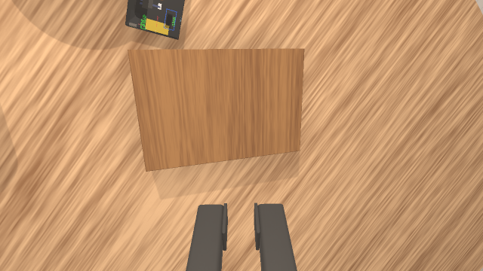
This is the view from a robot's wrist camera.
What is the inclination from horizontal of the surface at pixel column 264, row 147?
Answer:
Roughly 0°
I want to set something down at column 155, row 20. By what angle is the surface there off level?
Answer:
Roughly 0°
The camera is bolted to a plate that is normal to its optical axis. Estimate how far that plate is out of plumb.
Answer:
Roughly 67°
